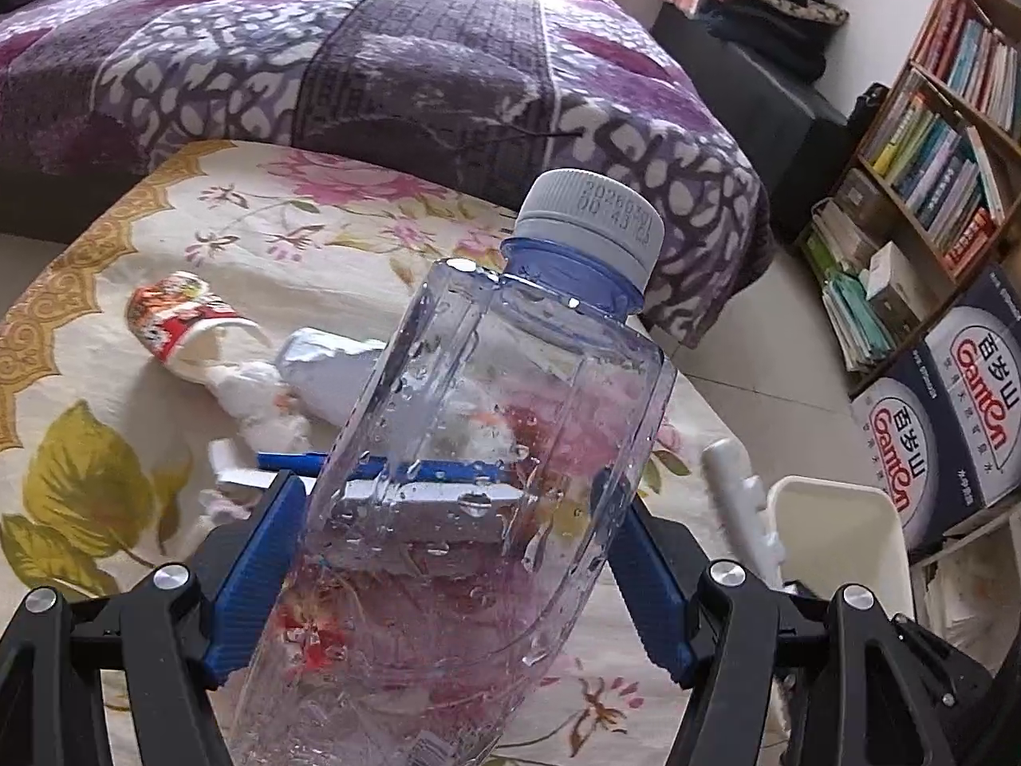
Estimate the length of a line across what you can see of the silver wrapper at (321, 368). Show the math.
True size: about 4.6 cm
Endpoints: (303, 406), (339, 335)
Size in the image = sqrt((339 - 303)^2 + (406 - 335)^2) = 80 px
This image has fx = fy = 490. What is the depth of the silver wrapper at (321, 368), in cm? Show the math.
Depth = focal length * true size / size in the image = 490 * 4.6 / 80 = 28.2 cm
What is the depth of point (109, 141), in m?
0.47
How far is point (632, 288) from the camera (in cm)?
8.8
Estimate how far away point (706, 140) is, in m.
0.49
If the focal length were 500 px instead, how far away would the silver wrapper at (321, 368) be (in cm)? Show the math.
Depth = focal length * true size / size in the image = 500 * 4.6 / 80 = 28.8 cm
